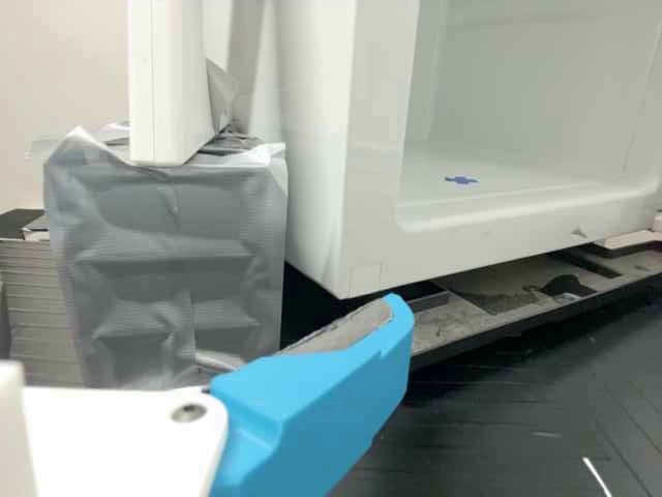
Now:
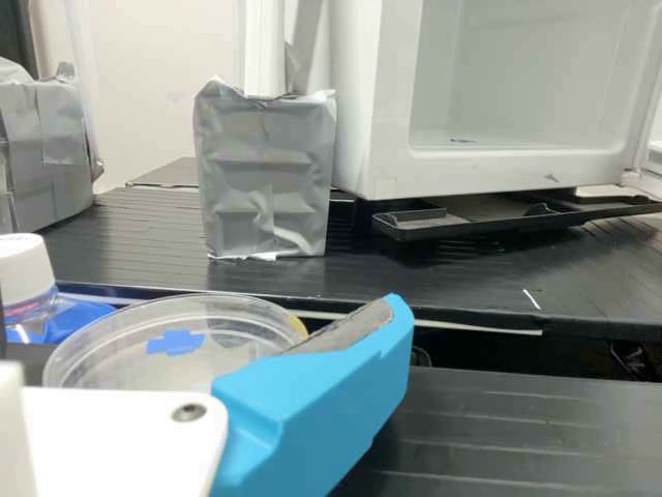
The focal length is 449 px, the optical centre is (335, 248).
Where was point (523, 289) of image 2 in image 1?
[586, 457]
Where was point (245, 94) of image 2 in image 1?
[132, 159]
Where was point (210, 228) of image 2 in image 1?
[91, 362]
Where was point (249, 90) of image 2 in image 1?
[138, 151]
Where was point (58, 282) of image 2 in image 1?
out of view
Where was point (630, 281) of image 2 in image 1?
out of view
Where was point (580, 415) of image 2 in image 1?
out of view
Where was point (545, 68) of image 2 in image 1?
[555, 80]
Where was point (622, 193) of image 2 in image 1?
[652, 238]
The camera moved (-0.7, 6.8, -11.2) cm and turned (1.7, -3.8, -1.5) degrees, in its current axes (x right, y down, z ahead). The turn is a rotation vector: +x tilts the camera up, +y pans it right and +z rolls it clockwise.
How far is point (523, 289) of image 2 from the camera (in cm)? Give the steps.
In image 1: (586, 457)
Lens distortion: small
Corrected for the turn = (586, 457) rotated by (-1.7, 3.8, 1.5) degrees = (625, 490)
Parallax in y = 490 − 289 = 201 px
Pixels from centre = 490 − 248 = 242 px
Depth = (focal length × move down − pixels from centre × move ahead) ÷ parallax = (449 × 6.8 − 242 × (-11.2)) ÷ 201 = (3053.2 − (-2710.4)) ÷ 201 = 5763.6 ÷ 201 = 28.7 cm
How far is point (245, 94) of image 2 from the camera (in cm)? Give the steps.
In image 1: (132, 159)
Lens distortion: small
Corrected for the turn = (132, 159) rotated by (-1.7, 3.8, 1.5) degrees = (170, 170)
Parallax in y = 170 − 94 = 76 px
Pixels from centre = 170 − 248 = -78 px
Depth = (focal length × move down − pixels from centre × move ahead) ÷ parallax = (449 × 6.8 − (-78) × (-11.2)) ÷ 76 = (3053.2 − 873.6) ÷ 76 = 2179.6 ÷ 76 = 28.7 cm
